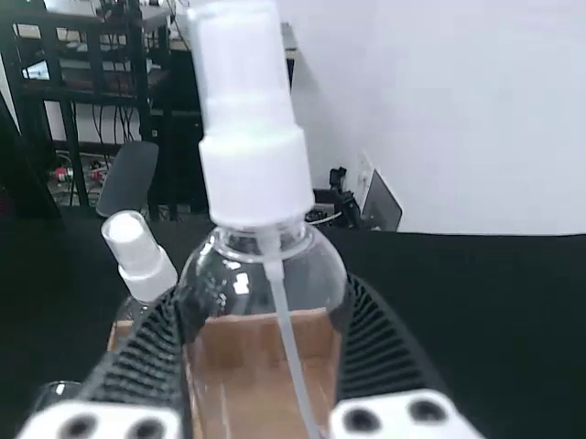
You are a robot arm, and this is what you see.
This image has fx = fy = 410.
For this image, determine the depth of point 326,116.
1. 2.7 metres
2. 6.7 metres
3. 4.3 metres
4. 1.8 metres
4.
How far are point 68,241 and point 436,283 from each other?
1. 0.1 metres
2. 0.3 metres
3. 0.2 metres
2.
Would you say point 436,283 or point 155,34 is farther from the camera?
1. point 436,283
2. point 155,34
2.
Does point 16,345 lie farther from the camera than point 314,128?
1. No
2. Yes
1.
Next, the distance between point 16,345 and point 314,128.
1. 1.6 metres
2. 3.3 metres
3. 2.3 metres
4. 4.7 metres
1.
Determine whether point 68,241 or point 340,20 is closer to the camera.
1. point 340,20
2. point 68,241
2.
